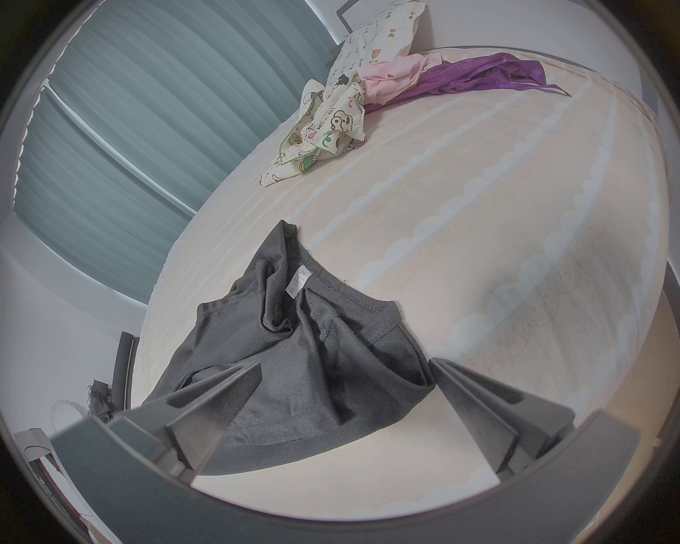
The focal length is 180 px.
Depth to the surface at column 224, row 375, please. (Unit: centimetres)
Roughly 6.7cm
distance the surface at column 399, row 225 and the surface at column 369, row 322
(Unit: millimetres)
Roughly 85mm
